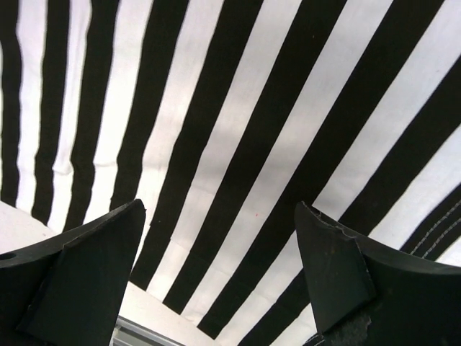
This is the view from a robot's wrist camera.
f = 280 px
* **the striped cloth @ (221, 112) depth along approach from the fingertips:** 6 centimetres
